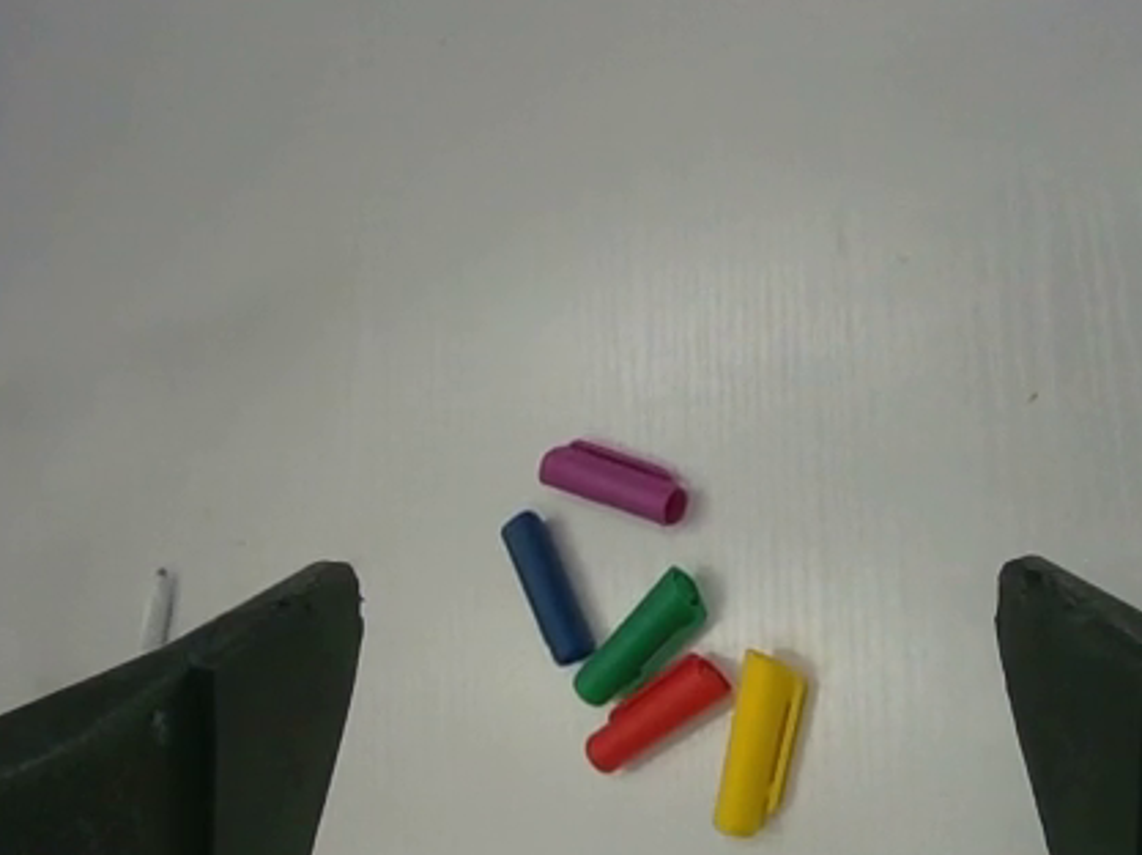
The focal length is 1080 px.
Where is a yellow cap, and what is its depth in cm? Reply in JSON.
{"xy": [770, 691], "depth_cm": 24.4}
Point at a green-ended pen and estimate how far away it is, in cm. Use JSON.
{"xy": [669, 615], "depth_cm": 26.1}
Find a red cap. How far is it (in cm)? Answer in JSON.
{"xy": [694, 683], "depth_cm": 25.4}
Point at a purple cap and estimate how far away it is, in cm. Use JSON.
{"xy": [584, 467], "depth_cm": 28.0}
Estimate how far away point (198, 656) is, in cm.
10.5
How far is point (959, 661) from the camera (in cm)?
22.9
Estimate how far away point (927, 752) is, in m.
0.230
